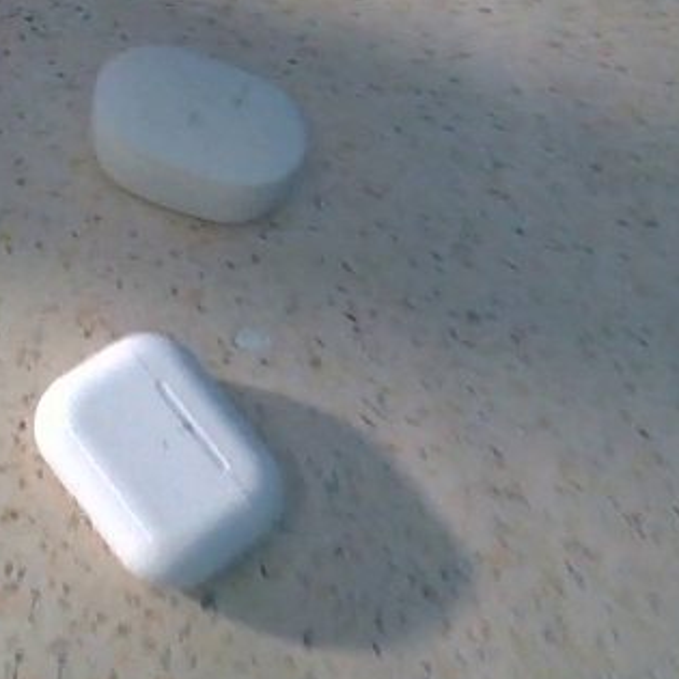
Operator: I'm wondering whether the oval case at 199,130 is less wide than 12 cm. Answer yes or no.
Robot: Yes.
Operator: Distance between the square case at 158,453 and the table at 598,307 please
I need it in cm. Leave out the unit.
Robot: 15.7
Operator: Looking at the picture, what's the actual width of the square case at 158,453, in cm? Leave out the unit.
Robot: 5.9
